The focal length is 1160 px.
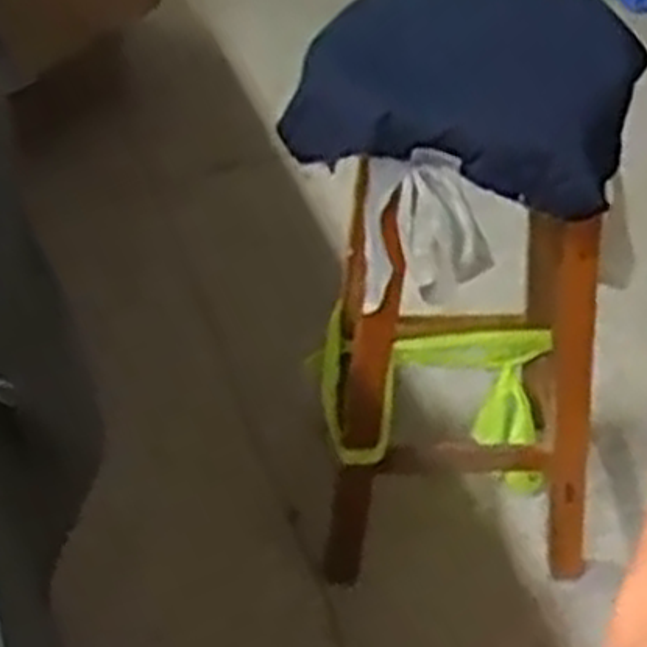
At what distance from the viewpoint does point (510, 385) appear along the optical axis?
137.9 cm

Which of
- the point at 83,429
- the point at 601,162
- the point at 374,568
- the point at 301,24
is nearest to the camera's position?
the point at 83,429

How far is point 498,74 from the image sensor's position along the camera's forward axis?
993 millimetres

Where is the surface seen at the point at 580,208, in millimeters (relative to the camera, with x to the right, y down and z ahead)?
(210, -94, 953)

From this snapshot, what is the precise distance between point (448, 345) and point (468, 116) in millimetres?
448

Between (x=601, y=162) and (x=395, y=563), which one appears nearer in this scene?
(x=601, y=162)

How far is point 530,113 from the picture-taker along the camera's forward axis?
96.0 centimetres

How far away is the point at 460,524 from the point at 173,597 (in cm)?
42.1

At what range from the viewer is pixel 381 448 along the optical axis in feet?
4.034

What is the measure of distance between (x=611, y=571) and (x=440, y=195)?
604 millimetres

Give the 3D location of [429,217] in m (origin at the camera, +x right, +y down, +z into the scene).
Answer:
(0.090, -0.089, 0.990)

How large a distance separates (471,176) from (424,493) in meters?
0.579

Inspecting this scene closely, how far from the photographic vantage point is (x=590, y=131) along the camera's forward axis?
95.3 centimetres

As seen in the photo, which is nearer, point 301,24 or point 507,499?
point 507,499

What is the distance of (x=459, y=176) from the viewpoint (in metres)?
0.962

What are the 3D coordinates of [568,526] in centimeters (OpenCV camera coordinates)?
(28.0, 23.2, 131.5)

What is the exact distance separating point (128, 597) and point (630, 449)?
669 millimetres

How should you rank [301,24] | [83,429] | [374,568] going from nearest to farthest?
1. [83,429]
2. [374,568]
3. [301,24]

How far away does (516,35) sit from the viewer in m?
1.030

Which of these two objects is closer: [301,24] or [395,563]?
[395,563]

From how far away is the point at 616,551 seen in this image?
1.355 metres

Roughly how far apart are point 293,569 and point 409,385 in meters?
0.321

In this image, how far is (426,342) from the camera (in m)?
1.342
